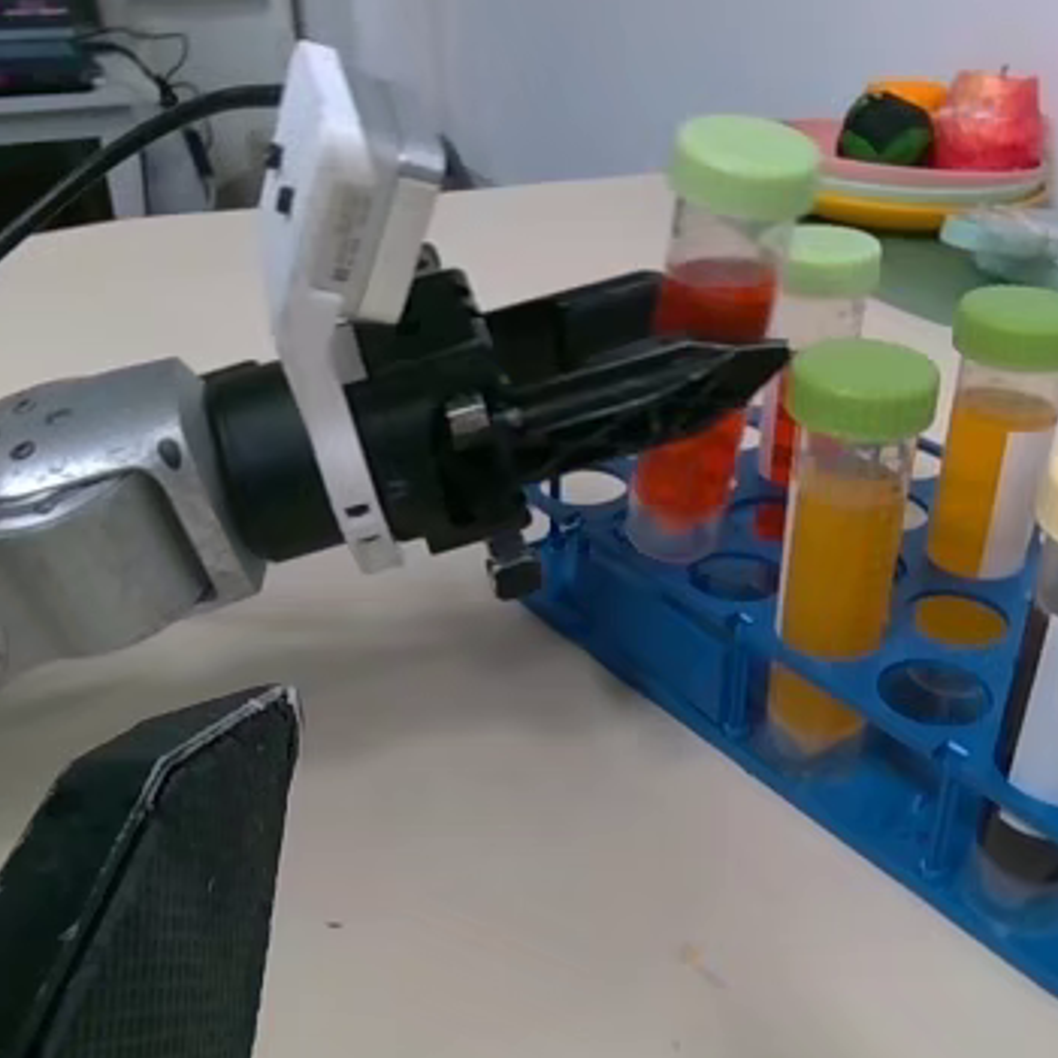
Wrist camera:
**Question:** the green screw cap at (863, 391), width
Use a full sentence.
**Answer:** The real-world width of the green screw cap at (863, 391) is close to 3.3 cm.

**Question:** Estimate the distance from the camera to the green screw cap at (863, 391). Use a full sentence.
**Answer:** The distance from the camera to the green screw cap at (863, 391) comes out to 26.8 cm.

